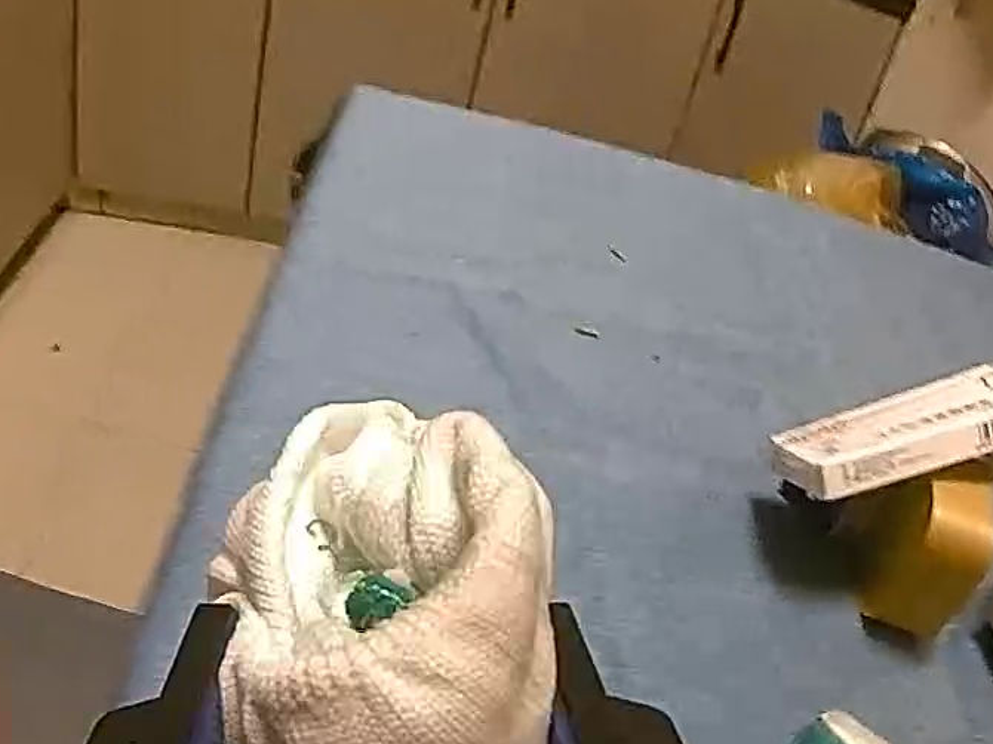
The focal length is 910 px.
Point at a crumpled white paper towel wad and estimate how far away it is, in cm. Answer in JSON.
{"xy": [393, 669], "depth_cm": 9.2}
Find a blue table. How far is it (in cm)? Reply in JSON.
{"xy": [541, 298], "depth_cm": 44.9}
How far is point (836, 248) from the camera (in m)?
0.573
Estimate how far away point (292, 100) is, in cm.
155.0
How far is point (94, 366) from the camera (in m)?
1.424
